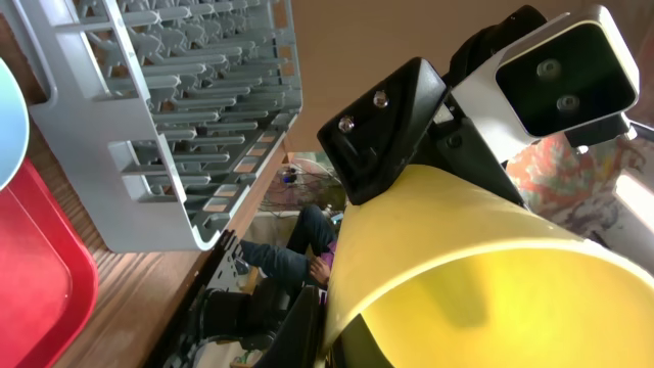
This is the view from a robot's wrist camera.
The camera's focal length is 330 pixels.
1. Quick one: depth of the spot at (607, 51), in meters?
Roughly 0.131 meters
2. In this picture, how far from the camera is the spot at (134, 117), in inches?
Roughly 10.2 inches
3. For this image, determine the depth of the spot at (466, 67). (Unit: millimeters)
Roughly 216 millimeters
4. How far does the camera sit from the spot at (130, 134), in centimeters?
Roughly 26.8 centimeters
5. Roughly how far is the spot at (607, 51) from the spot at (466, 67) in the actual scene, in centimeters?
Roughly 9.1 centimeters
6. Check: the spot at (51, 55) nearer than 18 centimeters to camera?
No
